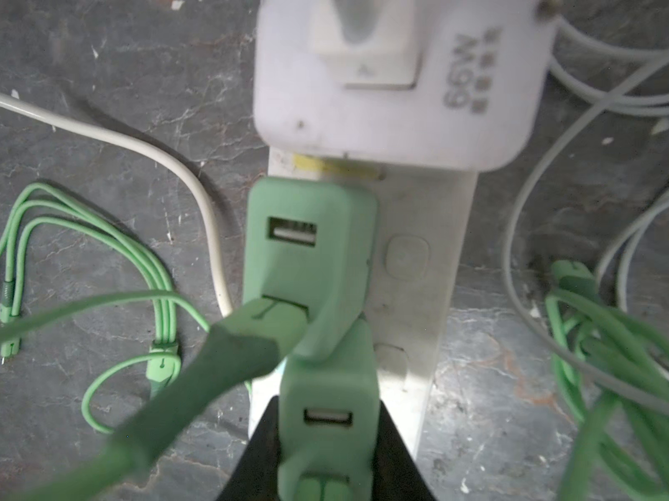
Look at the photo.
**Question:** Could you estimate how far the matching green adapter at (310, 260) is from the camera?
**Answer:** 0.065 metres

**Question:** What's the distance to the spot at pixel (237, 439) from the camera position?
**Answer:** 0.176 metres

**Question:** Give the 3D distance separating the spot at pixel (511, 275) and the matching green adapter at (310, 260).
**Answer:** 0.103 metres

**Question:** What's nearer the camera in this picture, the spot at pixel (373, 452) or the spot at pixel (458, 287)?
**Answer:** The spot at pixel (373, 452)

